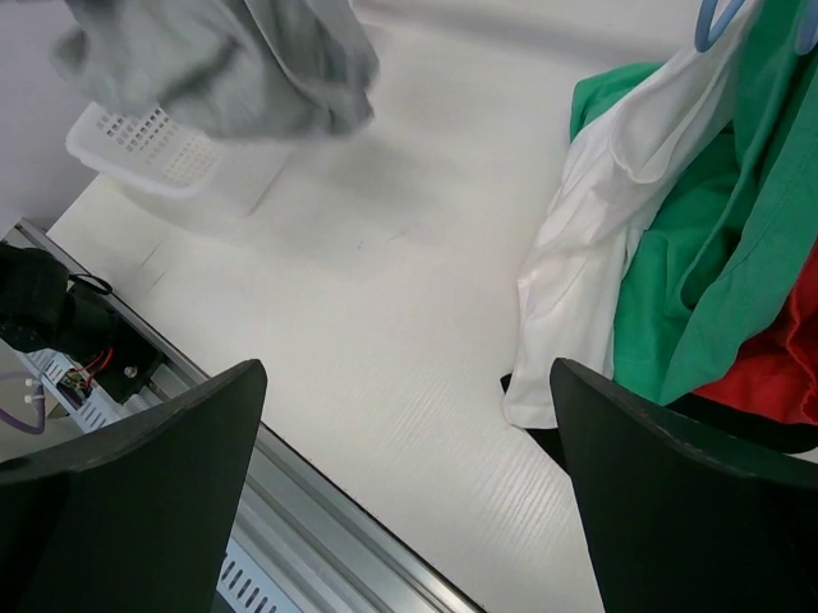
Looking through the camera, the white garment near <629, 156> is about 282 mm away.
The Euclidean distance from the gripper fingertips to the grey garment near <237, 69> is 239 mm.
The lateral correction needed for the red garment near <771, 382> is to the right.
To be in line with the white garment near <629, 156>, the fingertips should slide 126 mm right.
Along the gripper's pointing direction, the red garment near <771, 382> lies ahead of the fingertips by 84 mm.
